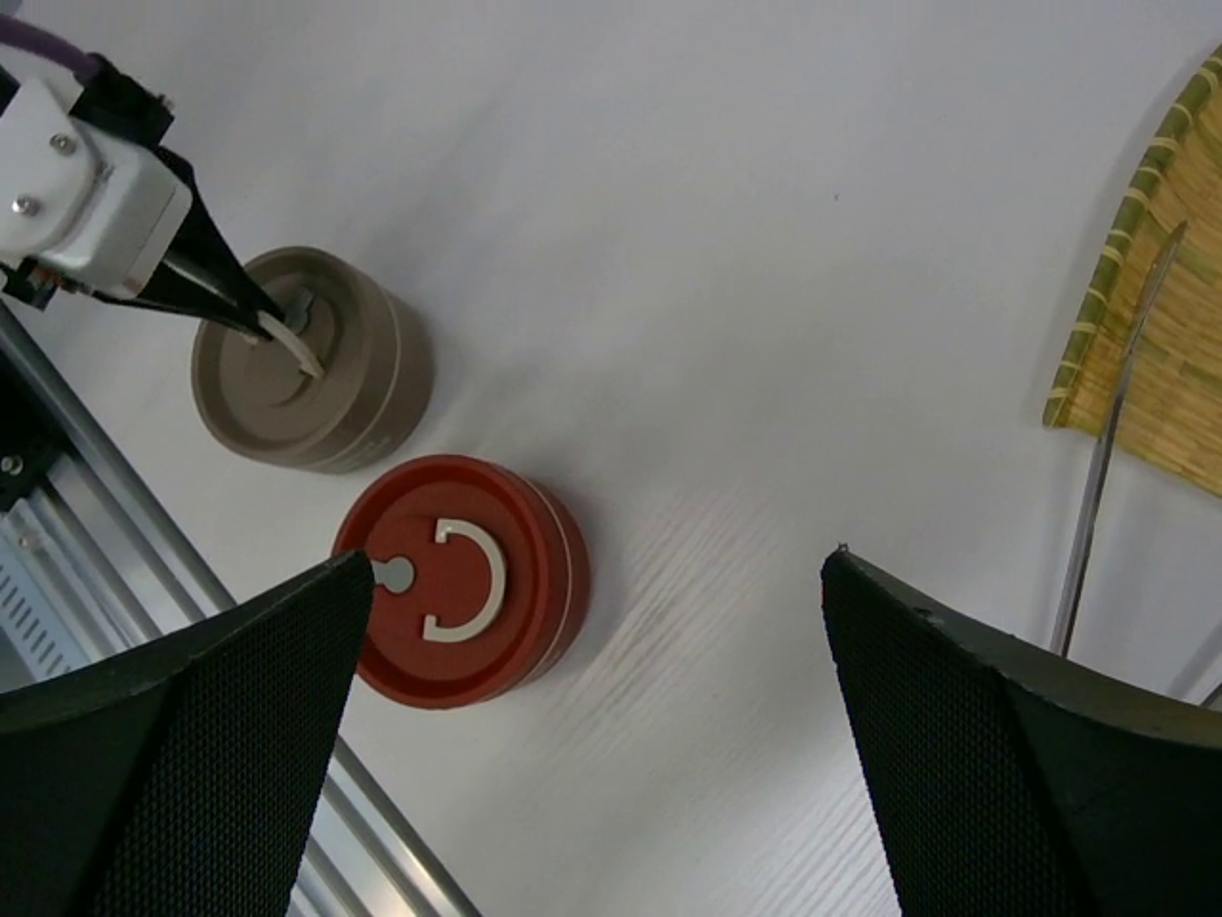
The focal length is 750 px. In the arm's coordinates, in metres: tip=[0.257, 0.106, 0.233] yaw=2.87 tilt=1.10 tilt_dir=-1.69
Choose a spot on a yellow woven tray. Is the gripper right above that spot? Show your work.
Yellow woven tray: pixel (1182, 383)
Where the gripper would land: (729, 597)
Gap right in the picture ≈ 0.189 m
Gap up in the picture ≈ 0.083 m
Picture right, in the arm's axes = (cos(yaw), sin(yaw)) = (cos(2.87), sin(2.87)) = (-0.963, 0.268)
Picture up, in the arm's axes = (-sin(yaw), cos(yaw)) = (-0.268, -0.963)
Move = gap right × picture right + gap up × picture up = 0.189 × (-0.963, 0.268) + 0.083 × (-0.268, -0.963) = (-0.204, -0.029) m
New position = tip + move = (0.257, 0.106) + (-0.204, -0.029) = (0.053, 0.077) m
Length of the move = √((-0.204)² + (-0.029)²) = 0.206 m
Lined up (within 0.02 m)? 0.206 ≥ 0.02, so no
